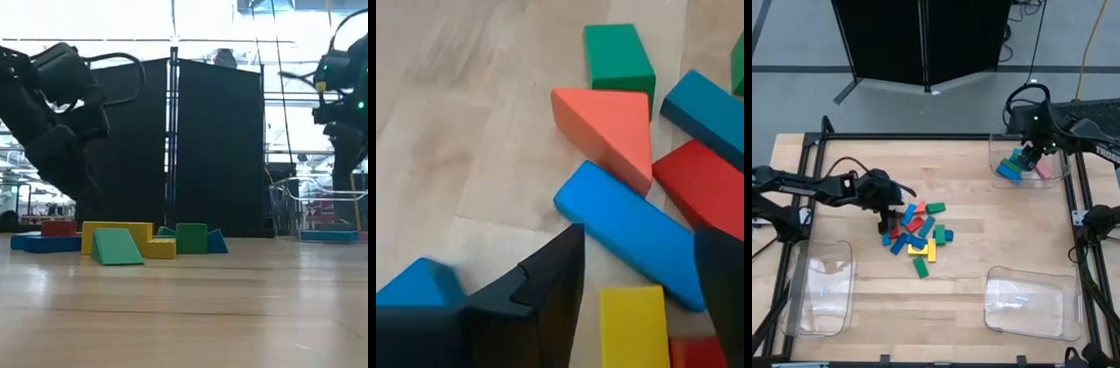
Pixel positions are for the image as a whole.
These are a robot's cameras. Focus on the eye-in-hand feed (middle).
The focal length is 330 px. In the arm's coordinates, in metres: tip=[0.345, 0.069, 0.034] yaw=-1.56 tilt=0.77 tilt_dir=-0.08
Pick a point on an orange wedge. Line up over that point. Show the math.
Orange wedge: pixel (606, 121)
Where the gripper would land: (629, 259)
Error right in the picture ≈ -0.010 m
Error up in the picture ≈ 0.053 m
Picture right, in the arm's axes = (cos(yaw), sin(yaw)) = (cos(-1.56), sin(-1.56)) = (0.011, -1.000)
Picture up, in the arm's axes = (-sin(yaw), cos(yaw)) = (1.000, 0.011)
Move = error right × picture right + error up × picture up = -0.010 × (0.011, -1.000) + 0.053 × (1.000, 0.011) = (0.053, 0.011) m
New position = tip + move = (0.345, 0.069) + (0.053, 0.011) = (0.398, 0.080) m
Distance to move = √(0.053² + 0.011²) = 0.054 m
Lined up before moving (within 0.02 m)? 0.054 ≥ 0.02, so no
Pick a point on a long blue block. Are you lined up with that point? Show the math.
Long blue block: pixel (630, 234)
Where the gripper would land: (629, 259)
Error right in the picture ≈ 0.000 m
Error up in the picture ≈ 0.010 m
Picture right, in the arm's axes = (cos(yaw), sin(yaw)) = (cos(-1.56), sin(-1.56)) = (0.011, -1.000)
Picture up, in the arm's axes = (-sin(yaw), cos(yaw)) = (1.000, 0.011)
Move = error right × picture right + error up × picture up = 0.000 × (0.011, -1.000) + 0.010 × (1.000, 0.011) = (0.010, 0.000) m
New position = tip + move = (0.345, 0.069) + (0.010, 0.000) = (0.355, 0.069) m
Distance to move = √(0.010² + 0.000²) = 0.010 m
Lined up (within 0.02 m)? 0.010 < 0.02, so yes
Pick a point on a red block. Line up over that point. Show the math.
Red block: pixel (727, 196)
Where the gripper would land: (629, 259)
Error right in the picture ≈ 0.042 m
Error up in the picture ≈ 0.027 m
Picture right, in the arm's axes = (cos(yaw), sin(yaw)) = (cos(-1.56), sin(-1.56)) = (0.011, -1.000)
Picture up, in the arm's axes = (-sin(yaw), cos(yaw)) = (1.000, 0.011)
Move = error right × picture right + error up × picture up = 0.042 × (0.011, -1.000) + 0.027 × (1.000, 0.011) = (0.027, -0.042) m
New position = tip + move = (0.345, 0.069) + (0.027, -0.042) = (0.372, 0.027) m
Distance to move = √(0.027² + (-0.042)²) = 0.050 m
Lined up before moving (within 0.02 m)? 0.050 ≥ 0.02, so no
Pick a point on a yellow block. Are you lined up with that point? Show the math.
Yellow block: pixel (635, 326)
Where the gripper would land: (629, 259)
Error right in the picture ≈ 0.001 m
Error up in the picture ≈ -0.025 m
Picture right, in the arm's axes = (cos(yaw), sin(yaw)) = (cos(-1.56), sin(-1.56)) = (0.011, -1.000)
Picture up, in the arm's axes = (-sin(yaw), cos(yaw)) = (1.000, 0.011)
Move = error right × picture right + error up × picture up = 0.001 × (0.011, -1.000) + (-0.025) × (1.000, 0.011) = (-0.025, -0.001) m
New position = tip + move = (0.345, 0.069) + (-0.025, -0.001) = (0.320, 0.068) m
Distance to move = √((-0.025)² + (-0.001)²) = 0.025 m
Lined up (within 0.02 m)? 0.025 ≥ 0.02, so no
